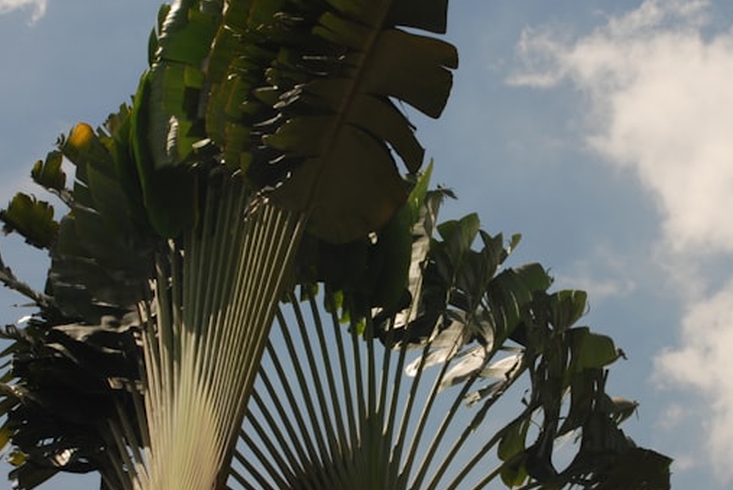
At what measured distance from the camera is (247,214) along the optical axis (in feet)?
33.5

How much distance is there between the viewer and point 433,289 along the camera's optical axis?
1229 cm

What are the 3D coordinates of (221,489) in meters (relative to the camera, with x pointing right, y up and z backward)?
(-0.92, -1.55, -9.08)

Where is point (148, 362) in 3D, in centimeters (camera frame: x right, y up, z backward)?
(-156, -84, -1030)

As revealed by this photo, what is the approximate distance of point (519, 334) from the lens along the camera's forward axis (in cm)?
1235

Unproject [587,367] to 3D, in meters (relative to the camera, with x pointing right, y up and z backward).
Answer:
(1.87, -1.03, -12.06)

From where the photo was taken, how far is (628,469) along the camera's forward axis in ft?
37.0

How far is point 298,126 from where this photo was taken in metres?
9.68

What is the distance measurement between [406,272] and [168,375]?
2347 millimetres

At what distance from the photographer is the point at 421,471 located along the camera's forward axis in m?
10.5

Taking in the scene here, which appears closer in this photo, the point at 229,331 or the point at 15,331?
the point at 229,331

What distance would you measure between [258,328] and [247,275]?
1.44ft

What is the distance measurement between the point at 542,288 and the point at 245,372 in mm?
3482

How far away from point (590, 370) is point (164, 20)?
4271 millimetres

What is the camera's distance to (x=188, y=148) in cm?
1058

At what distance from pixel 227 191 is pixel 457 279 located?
2.51m

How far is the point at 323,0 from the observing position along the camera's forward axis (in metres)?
9.40

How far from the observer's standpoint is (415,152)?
9.94 meters

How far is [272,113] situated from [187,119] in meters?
1.12

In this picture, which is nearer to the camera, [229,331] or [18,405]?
[229,331]

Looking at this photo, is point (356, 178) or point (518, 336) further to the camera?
point (518, 336)
